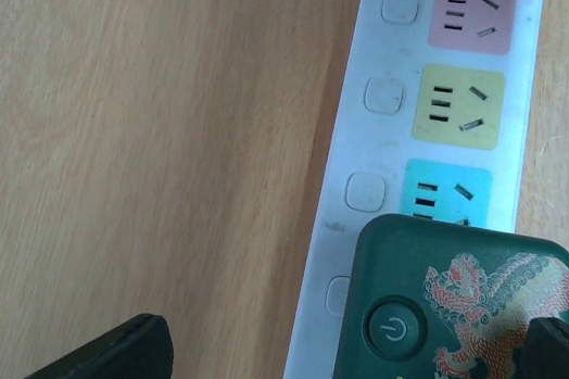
1. If both were the same real size, which would look smaller in the photo: the green plug or the white power strip?
The white power strip
2. Is the small white button seen at column 383, row 95's center x pixel coordinate less than the pink socket seen at column 472, row 21's?
Yes
3. Is it untrue that the yellow socket seen at column 458, row 105 is not right of the white power strip?
Yes
4. Does the small white button seen at column 383, row 95 miss out on being the more distant of it and the green plug from the lens?
No
5. For a viewer looking at a mirror reflection of this photo, which item sits on the right-hand side, the white power strip or the cyan socket seen at column 445, row 192?
The white power strip
6. To tow the green plug toward the nearer side edge of the picture, do you pull it left?
No
